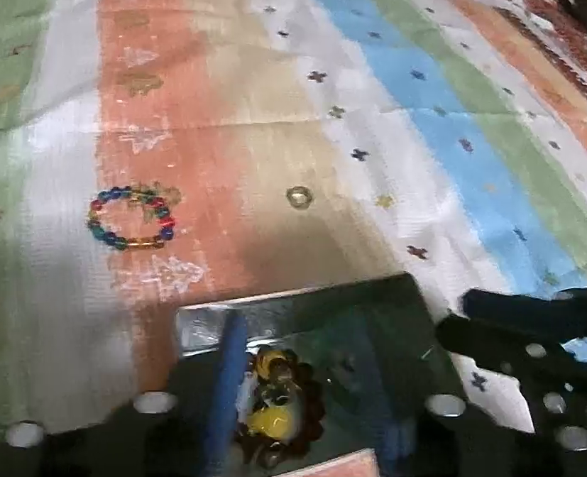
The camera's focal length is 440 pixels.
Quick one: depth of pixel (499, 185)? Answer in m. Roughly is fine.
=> 0.43 m
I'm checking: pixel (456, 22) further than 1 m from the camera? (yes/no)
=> no
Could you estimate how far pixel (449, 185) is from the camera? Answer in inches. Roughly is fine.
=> 16 in
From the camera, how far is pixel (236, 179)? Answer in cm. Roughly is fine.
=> 35 cm
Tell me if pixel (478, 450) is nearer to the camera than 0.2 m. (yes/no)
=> yes
